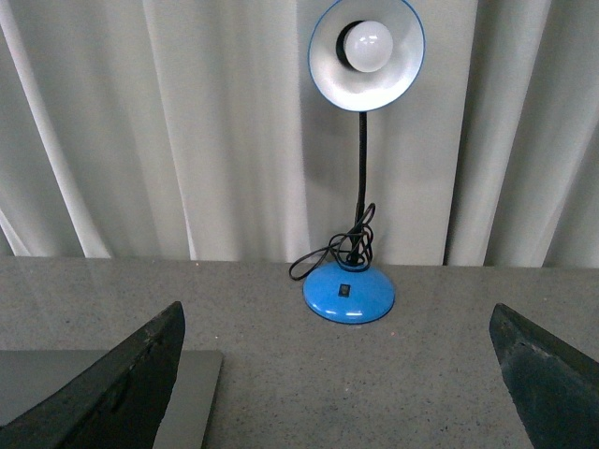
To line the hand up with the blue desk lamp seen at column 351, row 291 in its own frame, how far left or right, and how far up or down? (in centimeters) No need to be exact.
6 cm right, then 27 cm down
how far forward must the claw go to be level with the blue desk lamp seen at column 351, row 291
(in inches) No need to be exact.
13 in
